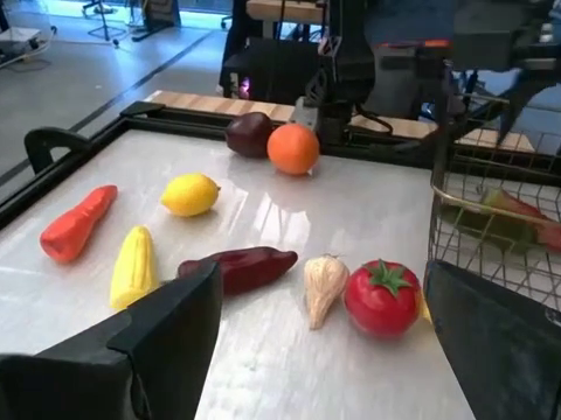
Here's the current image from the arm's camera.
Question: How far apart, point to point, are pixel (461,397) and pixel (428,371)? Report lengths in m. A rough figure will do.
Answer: Just about 0.03 metres.

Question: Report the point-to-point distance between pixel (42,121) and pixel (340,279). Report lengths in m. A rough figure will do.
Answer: 2.75 metres or so.

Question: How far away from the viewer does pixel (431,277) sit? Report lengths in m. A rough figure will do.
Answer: Roughly 0.10 metres from the viewpoint.

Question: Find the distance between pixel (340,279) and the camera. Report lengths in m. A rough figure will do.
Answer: Its depth is about 0.36 metres.

